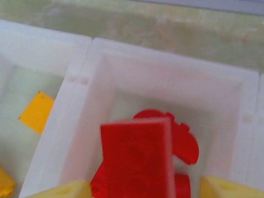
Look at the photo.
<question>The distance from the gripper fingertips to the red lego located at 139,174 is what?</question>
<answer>About 0.017 metres.</answer>
